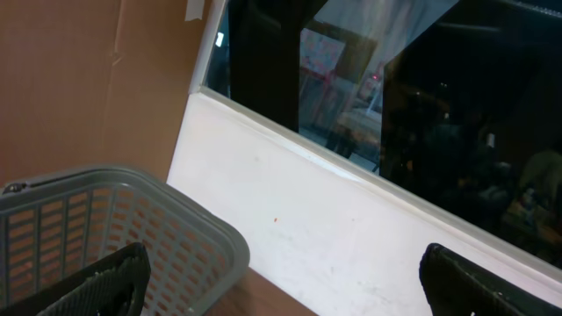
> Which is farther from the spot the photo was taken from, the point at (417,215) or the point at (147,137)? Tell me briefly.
It would be the point at (147,137).
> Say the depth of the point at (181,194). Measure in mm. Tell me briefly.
460 mm, roughly.
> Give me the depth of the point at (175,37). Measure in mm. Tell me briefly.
It's about 616 mm away.
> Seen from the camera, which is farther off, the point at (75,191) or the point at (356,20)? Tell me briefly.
The point at (356,20) sits farther back.
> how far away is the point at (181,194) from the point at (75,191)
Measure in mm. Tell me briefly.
153 mm
